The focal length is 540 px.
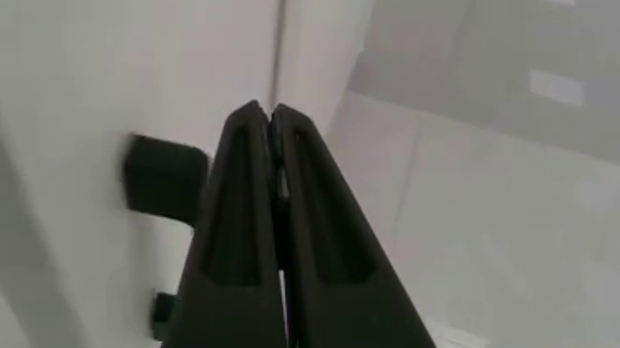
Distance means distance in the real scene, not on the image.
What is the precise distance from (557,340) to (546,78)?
445 millimetres

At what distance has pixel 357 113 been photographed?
41.18 inches

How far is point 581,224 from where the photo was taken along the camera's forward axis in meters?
0.919

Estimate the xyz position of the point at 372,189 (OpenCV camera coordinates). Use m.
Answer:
(0.102, 0.027, 0.952)

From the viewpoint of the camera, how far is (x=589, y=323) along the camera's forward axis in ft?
2.694

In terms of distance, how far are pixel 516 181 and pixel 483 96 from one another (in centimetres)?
18.8

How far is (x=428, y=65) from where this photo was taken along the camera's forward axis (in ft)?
3.456

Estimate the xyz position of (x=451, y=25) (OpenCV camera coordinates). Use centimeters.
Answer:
(24.3, -25.8, 97.7)

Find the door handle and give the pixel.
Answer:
(164,174)

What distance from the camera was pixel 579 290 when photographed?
850 mm

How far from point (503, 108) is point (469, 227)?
0.289 meters

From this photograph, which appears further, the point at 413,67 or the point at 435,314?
the point at 413,67

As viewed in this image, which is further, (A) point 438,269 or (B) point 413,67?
(B) point 413,67

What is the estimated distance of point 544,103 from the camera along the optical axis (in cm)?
104.1

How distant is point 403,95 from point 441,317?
0.477 metres

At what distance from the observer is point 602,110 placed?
1.017 m

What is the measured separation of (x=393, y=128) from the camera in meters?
1.030
